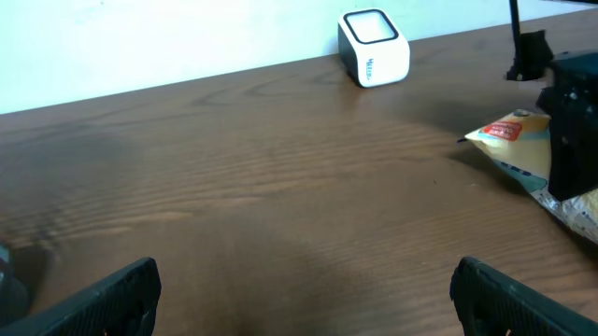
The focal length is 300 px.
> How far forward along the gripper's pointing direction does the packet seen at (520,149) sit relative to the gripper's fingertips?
approximately 17.7 cm
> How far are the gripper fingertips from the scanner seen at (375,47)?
approximately 41.9 cm
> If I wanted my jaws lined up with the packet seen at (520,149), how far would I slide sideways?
right: 19.5 cm
